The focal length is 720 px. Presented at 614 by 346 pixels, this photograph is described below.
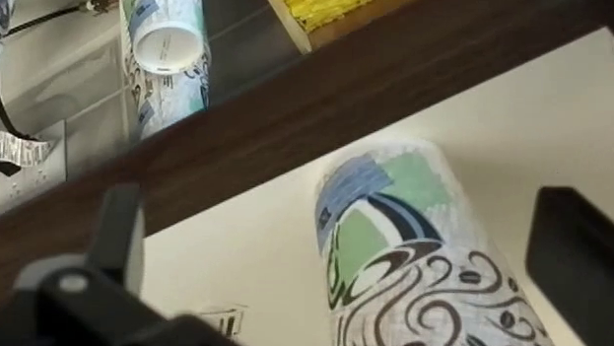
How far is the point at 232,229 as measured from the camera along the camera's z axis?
339 mm

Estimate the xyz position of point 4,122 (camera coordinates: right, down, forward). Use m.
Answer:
(-0.376, -0.062, 0.855)

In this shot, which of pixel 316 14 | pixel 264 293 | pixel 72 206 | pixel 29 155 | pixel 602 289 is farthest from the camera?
pixel 29 155

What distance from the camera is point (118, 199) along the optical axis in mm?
145

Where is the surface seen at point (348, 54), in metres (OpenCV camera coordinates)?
(0.018, -0.053, 0.324)

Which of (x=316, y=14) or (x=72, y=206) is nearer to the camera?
(x=72, y=206)

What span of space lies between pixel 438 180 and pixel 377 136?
30 mm

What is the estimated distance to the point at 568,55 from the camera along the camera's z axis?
0.942ft

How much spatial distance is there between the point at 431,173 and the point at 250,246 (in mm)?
104

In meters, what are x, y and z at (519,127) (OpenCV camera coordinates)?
(0.087, -0.019, 0.319)

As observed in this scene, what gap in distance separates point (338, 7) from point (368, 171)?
409mm

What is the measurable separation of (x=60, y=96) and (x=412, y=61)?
74.1cm

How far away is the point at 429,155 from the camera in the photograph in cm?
30.5

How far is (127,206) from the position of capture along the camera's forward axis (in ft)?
0.467

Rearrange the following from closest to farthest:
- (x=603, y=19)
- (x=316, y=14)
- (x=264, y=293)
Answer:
(x=603, y=19) → (x=264, y=293) → (x=316, y=14)

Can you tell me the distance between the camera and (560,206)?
6.24 inches

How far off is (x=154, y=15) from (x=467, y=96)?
355mm

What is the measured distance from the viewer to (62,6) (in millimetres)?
977

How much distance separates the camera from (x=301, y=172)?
1.029 ft

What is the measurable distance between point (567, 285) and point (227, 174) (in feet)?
0.634

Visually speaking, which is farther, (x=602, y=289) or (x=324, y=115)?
(x=324, y=115)

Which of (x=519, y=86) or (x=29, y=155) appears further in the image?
(x=29, y=155)

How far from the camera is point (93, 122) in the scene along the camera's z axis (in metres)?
0.886
